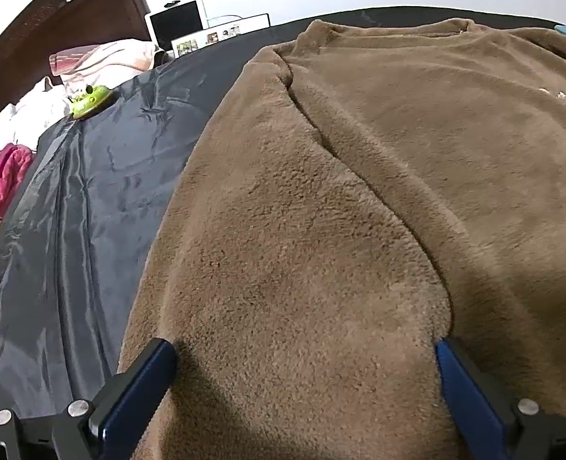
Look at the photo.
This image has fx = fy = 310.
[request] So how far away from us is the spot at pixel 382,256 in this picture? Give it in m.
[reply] 0.119
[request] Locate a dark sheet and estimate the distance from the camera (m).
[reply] 95,189, 0.254 m
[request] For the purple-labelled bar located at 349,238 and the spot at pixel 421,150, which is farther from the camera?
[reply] Not visible
